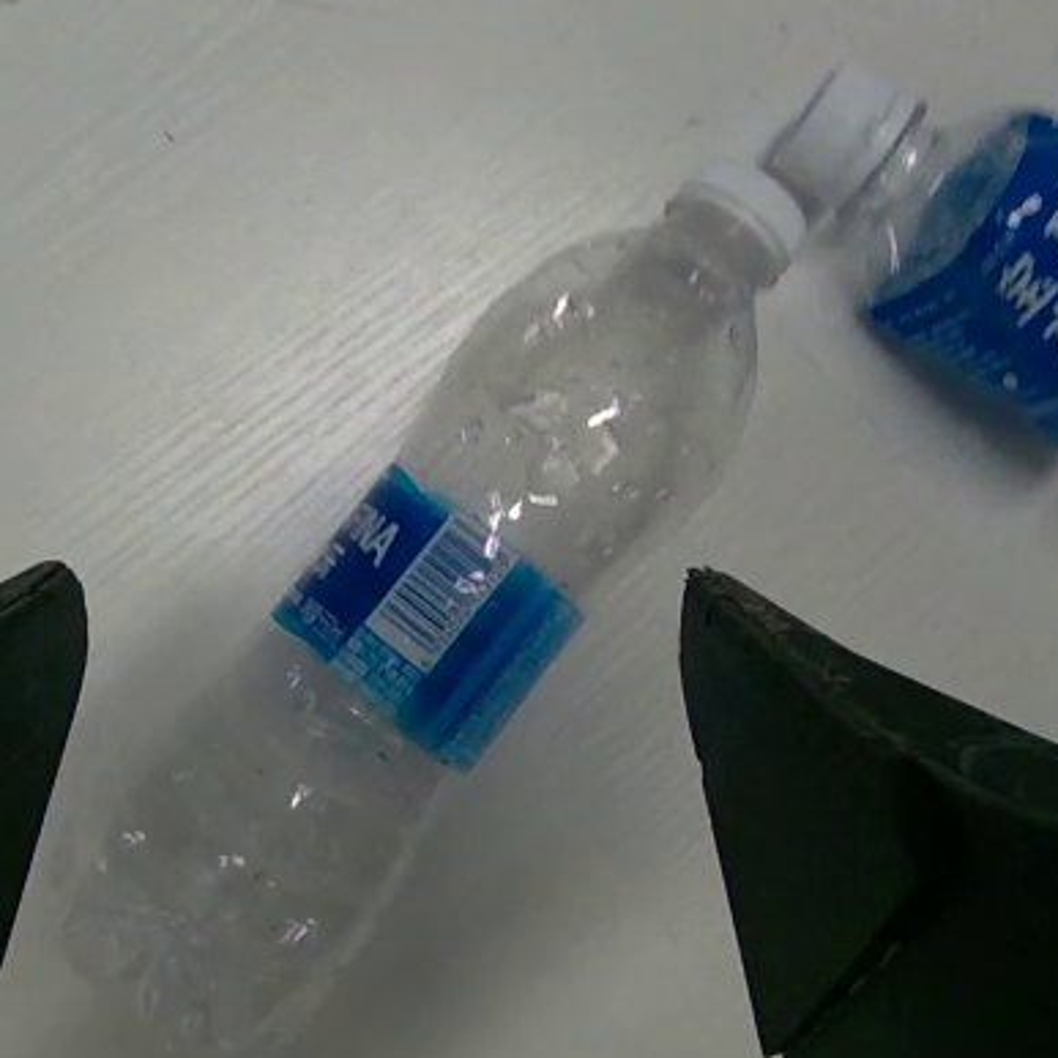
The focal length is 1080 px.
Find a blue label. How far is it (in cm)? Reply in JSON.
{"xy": [416, 602], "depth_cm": 22.0}
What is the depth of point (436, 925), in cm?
27.6
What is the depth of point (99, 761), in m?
0.271
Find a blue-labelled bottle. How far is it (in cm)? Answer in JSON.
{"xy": [580, 425], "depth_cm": 24.2}
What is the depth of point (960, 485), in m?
0.294
